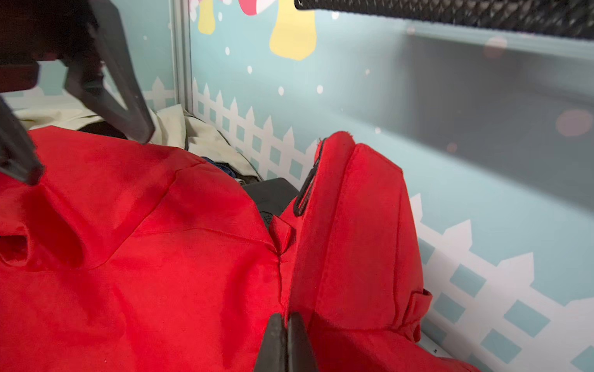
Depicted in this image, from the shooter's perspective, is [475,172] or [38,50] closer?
[38,50]

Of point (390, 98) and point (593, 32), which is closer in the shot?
point (593, 32)

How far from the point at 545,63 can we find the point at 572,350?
266 millimetres

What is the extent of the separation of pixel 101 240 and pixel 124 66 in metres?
0.149

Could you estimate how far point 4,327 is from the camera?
0.187 meters

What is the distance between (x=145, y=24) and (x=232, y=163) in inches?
14.60

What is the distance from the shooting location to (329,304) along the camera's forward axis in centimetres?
10.8

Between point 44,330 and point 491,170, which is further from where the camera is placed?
point 491,170

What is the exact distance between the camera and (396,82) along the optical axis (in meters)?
0.334

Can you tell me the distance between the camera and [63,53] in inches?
6.43

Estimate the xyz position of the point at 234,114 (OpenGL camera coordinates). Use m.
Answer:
(-0.143, 0.153, -0.591)

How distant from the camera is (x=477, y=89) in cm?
28.0

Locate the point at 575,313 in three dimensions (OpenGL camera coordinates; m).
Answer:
(0.275, -0.118, -0.268)

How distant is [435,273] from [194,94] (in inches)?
26.31

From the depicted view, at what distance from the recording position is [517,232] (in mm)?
285

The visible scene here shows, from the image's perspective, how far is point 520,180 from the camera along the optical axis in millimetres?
273

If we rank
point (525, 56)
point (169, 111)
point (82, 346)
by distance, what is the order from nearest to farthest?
point (82, 346), point (525, 56), point (169, 111)

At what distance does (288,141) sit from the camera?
1.607 ft

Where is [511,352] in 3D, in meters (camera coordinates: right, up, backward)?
(0.250, -0.181, -0.314)

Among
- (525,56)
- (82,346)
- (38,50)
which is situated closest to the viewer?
(38,50)

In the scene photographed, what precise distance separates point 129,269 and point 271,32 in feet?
1.350

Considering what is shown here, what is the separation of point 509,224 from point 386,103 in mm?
188

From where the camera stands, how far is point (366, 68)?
0.356m
